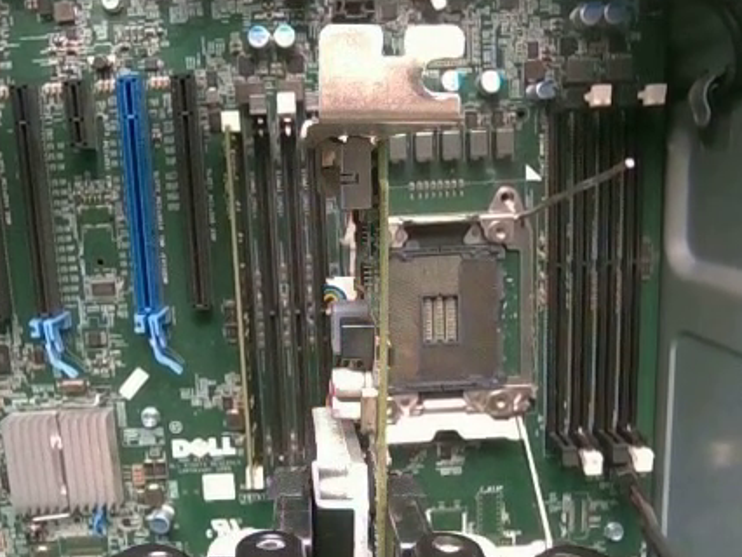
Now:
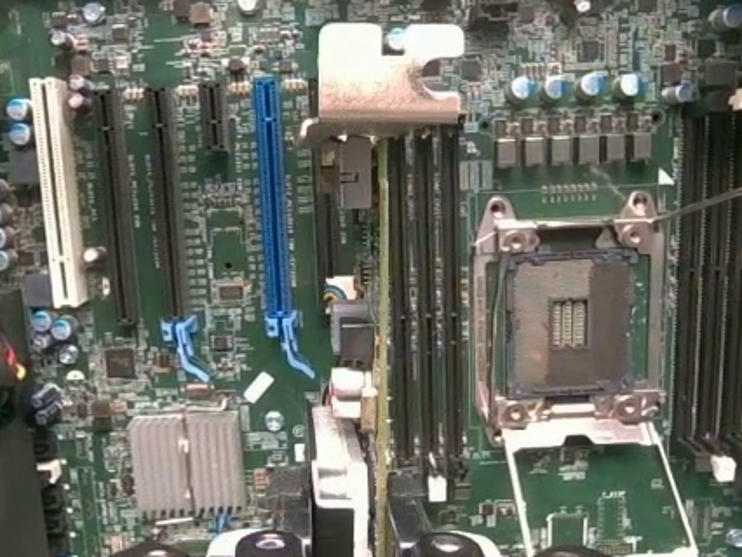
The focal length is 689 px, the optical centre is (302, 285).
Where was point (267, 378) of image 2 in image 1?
[142, 374]
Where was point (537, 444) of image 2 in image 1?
[407, 439]
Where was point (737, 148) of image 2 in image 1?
[602, 145]
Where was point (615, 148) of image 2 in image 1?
[479, 145]
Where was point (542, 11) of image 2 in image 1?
[405, 8]
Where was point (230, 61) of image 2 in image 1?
[96, 59]
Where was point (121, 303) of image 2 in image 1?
out of view
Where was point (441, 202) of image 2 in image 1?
[309, 199]
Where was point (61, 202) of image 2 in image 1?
out of view
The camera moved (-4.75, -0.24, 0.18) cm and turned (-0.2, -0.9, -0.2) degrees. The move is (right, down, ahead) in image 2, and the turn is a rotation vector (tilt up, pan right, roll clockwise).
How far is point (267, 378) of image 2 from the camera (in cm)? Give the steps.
Match in image 1: (142, 374)
Lens distortion: small
With the camera's turn undone = (142, 374) rotated by (0.2, 0.9, 0.2) degrees = (153, 371)
Parallax in x = 153 - 267 = -114 px
Pixels from centre = 153 - 302 = -149 px
Depth = (focal length * move right - pixels from centre * move ahead) / parallax = (689 * (-4.75) - (-149) * 0.18) / (-114) = (-3272.75 - (-26.82)) / (-114) = -3245.93 / (-114) = 28.5 cm
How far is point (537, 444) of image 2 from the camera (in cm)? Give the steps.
Match in image 1: (407, 439)
Lens distortion: small
With the camera's turn undone = (407, 439) rotated by (0.2, 0.9, 0.2) degrees = (417, 437)
Parallax in x = 417 - 537 = -120 px
Pixels from centre = 417 - 302 = 115 px
Depth = (focal length * move right - pixels from centre * move ahead) / parallax = (689 * (-4.75) - 115 * 0.18) / (-120) = (-3272.75 - 20.7) / (-120) = -3293.45 / (-120) = 27.4 cm
